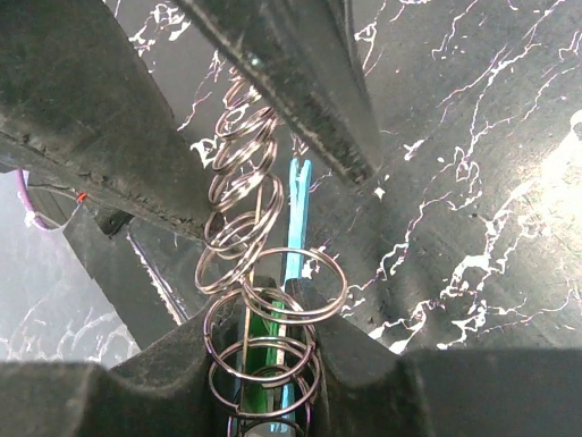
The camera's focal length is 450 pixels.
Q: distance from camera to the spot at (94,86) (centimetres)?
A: 9 centimetres
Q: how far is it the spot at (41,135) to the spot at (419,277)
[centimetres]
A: 24 centimetres
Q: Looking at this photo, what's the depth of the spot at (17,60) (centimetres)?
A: 8 centimetres
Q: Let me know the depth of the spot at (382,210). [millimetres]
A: 294 millimetres
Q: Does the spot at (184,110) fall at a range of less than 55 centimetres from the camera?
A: Yep
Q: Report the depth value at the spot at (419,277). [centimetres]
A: 28 centimetres
